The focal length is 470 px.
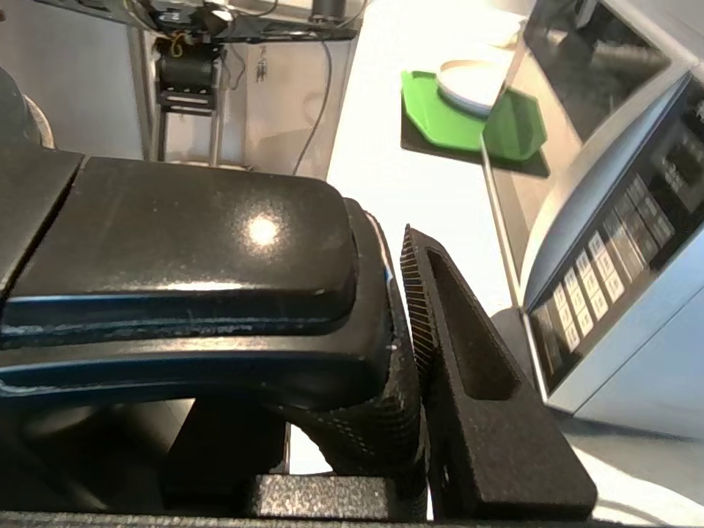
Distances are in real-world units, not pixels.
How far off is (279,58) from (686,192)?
4.304 feet

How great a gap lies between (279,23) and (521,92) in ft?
2.508

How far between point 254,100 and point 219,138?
23.7cm

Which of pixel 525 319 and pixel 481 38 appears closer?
pixel 525 319

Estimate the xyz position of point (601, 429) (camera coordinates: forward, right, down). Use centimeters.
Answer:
(42.8, 21.7, 14.5)

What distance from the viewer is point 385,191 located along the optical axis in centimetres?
70.0

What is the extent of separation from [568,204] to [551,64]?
217 mm

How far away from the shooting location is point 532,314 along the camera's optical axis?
1.573 feet

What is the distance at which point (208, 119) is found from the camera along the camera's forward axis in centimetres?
129.9

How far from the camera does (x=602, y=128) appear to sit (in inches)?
14.96

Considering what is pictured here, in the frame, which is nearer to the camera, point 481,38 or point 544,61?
point 544,61

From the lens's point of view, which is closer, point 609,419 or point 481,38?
point 609,419

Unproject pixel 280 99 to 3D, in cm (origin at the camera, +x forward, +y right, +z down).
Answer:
(150.7, -23.1, -52.7)

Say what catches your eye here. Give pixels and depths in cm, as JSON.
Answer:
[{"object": "microwave", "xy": [650, 204], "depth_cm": 33.2}]

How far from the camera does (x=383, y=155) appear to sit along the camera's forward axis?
2.537 ft

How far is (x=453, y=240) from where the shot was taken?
2.077ft

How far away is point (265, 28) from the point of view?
1.158 meters

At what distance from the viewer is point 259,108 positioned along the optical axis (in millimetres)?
1528
